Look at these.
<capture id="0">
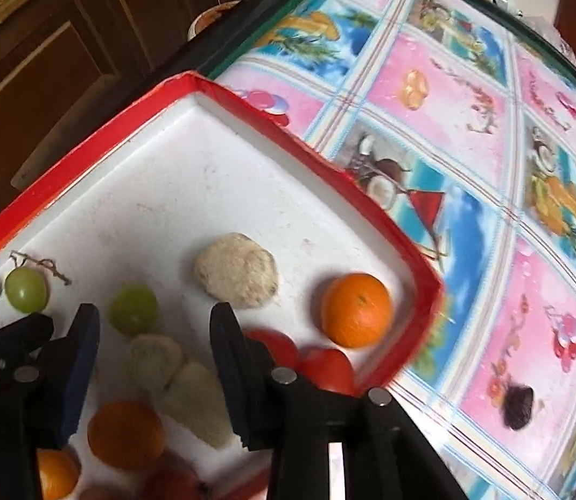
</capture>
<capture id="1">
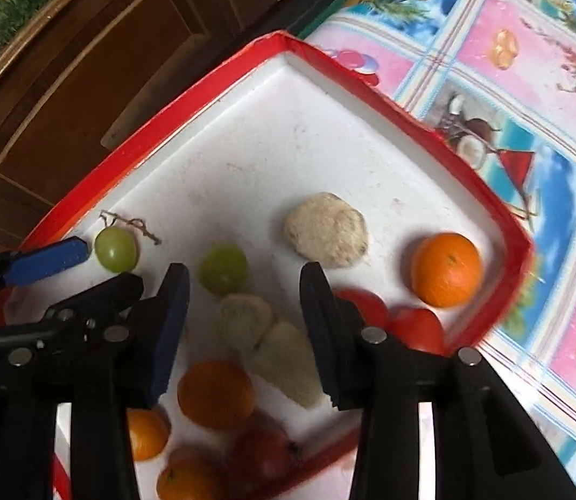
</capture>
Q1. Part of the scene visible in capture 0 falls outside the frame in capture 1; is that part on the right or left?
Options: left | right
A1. right

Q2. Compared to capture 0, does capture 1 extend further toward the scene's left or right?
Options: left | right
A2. left

